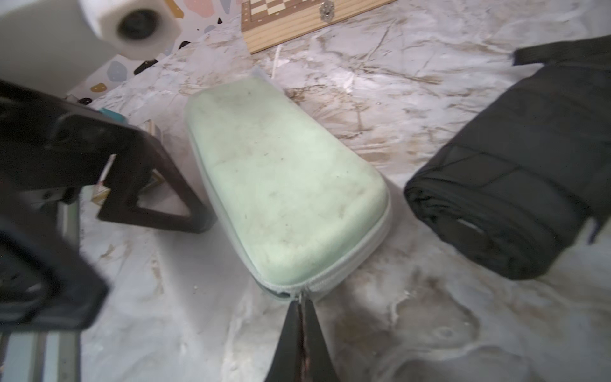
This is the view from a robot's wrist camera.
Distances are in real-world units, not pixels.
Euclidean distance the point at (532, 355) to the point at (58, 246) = 178 mm
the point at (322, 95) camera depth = 223 mm
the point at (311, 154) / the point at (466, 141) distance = 84 mm
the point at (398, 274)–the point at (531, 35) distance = 246 mm
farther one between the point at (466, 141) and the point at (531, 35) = the point at (531, 35)
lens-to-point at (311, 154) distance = 122 mm
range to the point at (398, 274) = 118 mm
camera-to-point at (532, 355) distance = 90 mm
